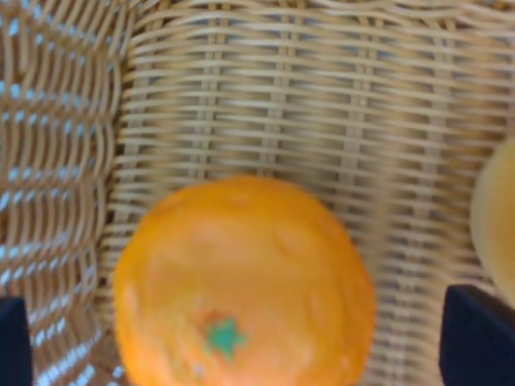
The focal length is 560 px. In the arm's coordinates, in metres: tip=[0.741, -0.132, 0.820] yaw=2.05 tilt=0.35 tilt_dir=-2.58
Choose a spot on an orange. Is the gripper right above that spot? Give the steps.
Orange: at (244, 290)
Spot straight below the gripper: (236, 302)
Gap right in the picture: about 0.002 m
Gap up in the picture: about 0.004 m
Picture right, in the arm's axes = (cos(yaw), sin(yaw)) = (cos(2.05), sin(2.05)) = (-0.461, 0.887)
Picture up, in the arm's axes = (-sin(yaw), cos(yaw)) = (-0.887, -0.461)
Move = gap right * picture right + gap up * picture up = 0.002 * (-0.461, 0.887) + 0.004 * (-0.887, -0.461) = (-0.004, 0.000) m
New position = tip + move = (0.741, -0.132) + (-0.004, 0.000) = (0.737, -0.132) m
Distance to move = sqrt((-0.004)^2 + 0.000^2) = 0.004 m
Lined up (within 0.02 m)? 0.004 < 0.02, so yes
